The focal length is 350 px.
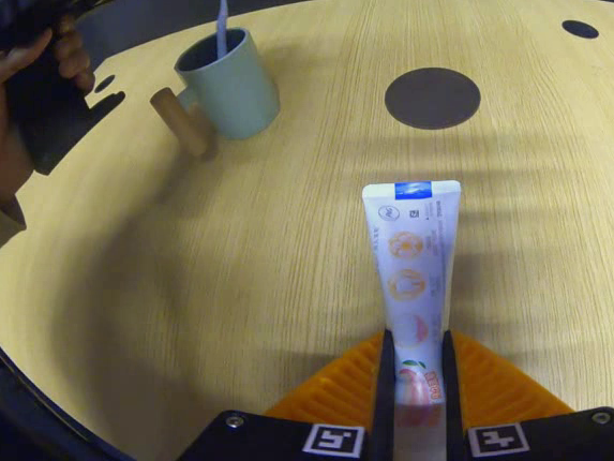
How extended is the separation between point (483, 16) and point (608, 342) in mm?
467

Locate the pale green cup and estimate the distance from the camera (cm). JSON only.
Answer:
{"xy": [229, 84], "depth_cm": 28.6}

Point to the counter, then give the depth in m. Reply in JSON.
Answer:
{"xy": [604, 221], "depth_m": 0.186}

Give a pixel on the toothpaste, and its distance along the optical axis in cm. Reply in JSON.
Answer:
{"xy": [413, 253], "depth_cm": 10.9}

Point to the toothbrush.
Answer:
(220, 12)

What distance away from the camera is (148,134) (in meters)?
0.413

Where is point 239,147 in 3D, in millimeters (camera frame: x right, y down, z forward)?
(-73, -92, 341)

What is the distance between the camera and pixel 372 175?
0.899 feet

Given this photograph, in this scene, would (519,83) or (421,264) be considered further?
(519,83)

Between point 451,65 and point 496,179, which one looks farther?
point 451,65

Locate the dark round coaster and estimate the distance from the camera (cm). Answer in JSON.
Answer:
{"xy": [432, 98], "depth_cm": 29.1}

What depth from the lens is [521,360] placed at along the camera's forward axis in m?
0.175

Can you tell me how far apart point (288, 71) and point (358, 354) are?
0.373 m

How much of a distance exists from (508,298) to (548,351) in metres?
0.051

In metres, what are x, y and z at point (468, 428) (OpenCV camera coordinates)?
(0.035, 0.060, 0.067)

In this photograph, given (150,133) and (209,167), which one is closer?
(209,167)

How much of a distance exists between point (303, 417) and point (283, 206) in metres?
0.216

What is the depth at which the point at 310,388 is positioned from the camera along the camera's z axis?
4.26 inches

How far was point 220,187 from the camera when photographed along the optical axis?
1.062ft

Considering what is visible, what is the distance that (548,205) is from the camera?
210mm

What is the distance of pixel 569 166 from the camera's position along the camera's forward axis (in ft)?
0.705

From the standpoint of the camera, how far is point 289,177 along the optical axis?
30.1 centimetres
